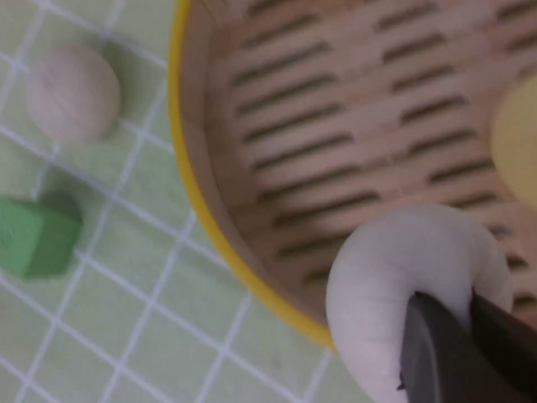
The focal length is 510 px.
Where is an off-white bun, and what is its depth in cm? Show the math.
Location: (73, 84)
Endpoints: (73, 46), (73, 142)
Span in pixels = 142 - 46 = 96 px
Real span ~ 5.1 cm
Distance = focal length * real span / span in pixels = 510 * 5.1 / 96 = 27.1 cm
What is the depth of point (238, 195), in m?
0.243
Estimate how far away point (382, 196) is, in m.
0.227
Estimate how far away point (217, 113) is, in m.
0.242
